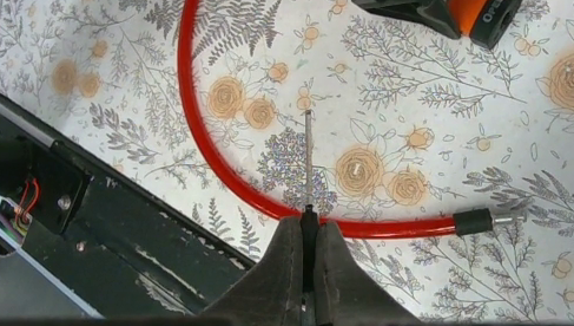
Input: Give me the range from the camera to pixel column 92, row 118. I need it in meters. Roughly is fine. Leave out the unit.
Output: 0.54
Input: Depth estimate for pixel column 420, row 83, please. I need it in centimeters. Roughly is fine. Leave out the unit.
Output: 39
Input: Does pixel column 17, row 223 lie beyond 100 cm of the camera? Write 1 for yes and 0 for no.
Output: 0
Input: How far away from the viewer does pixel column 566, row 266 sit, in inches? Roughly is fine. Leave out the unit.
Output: 13
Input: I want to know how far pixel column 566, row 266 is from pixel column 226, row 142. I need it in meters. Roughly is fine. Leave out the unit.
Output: 0.29
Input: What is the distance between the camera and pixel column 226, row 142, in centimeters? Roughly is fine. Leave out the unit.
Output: 47
